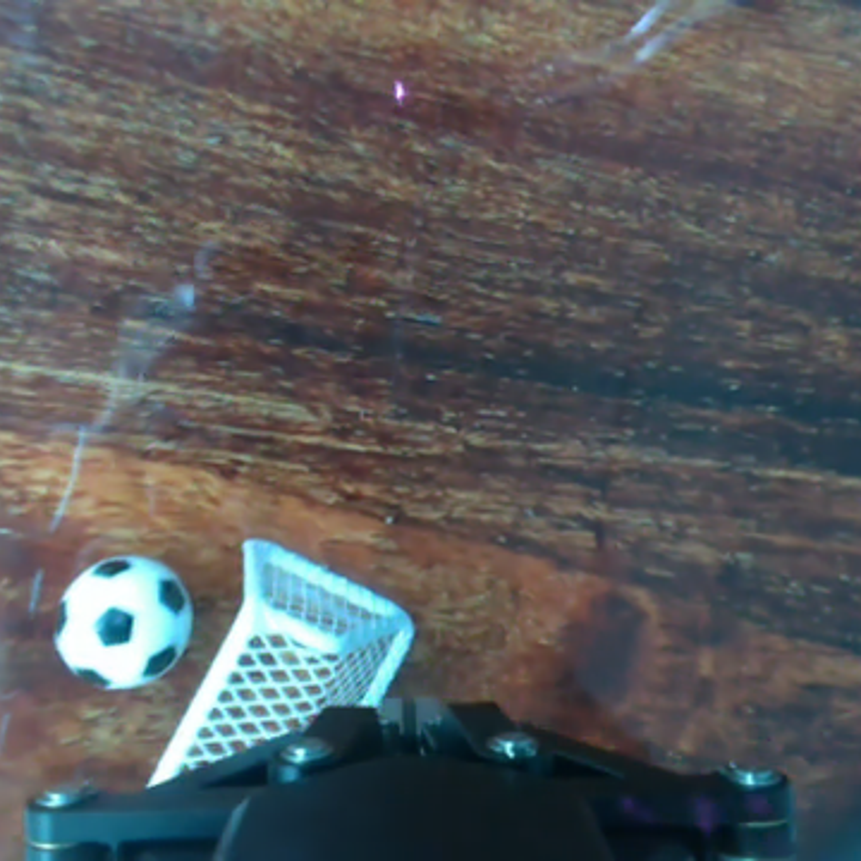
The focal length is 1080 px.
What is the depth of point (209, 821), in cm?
11.3
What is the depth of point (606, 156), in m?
0.331
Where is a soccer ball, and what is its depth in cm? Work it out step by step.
Location: (127, 611)
Opposite edges: (58, 623), (192, 623)
Size in the image = 192 − 58 = 134 px
True size ≈ 3.5 cm
Distance = focal length × true size / size in the image = 1080 × 3.5 / 134 = 28.2 cm
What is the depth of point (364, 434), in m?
0.328
